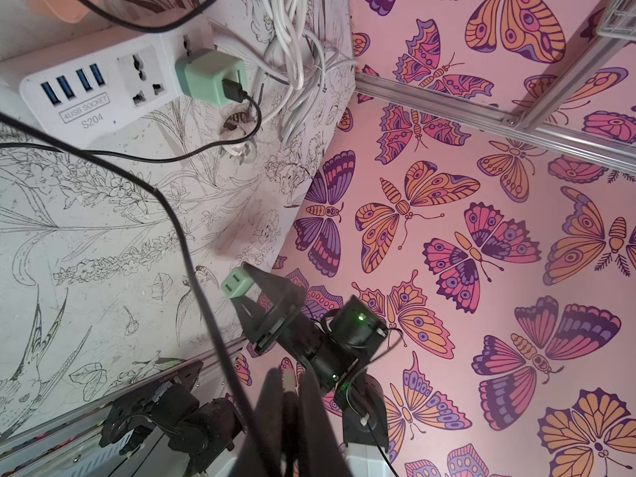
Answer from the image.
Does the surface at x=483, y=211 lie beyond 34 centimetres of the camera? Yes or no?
Yes
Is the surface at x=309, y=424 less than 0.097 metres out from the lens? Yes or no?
Yes
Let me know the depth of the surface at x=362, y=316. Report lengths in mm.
379
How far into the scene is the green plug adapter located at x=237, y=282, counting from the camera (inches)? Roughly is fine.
16
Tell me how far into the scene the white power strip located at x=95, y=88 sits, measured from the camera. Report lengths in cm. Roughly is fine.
17
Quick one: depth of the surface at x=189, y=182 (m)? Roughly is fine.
0.32
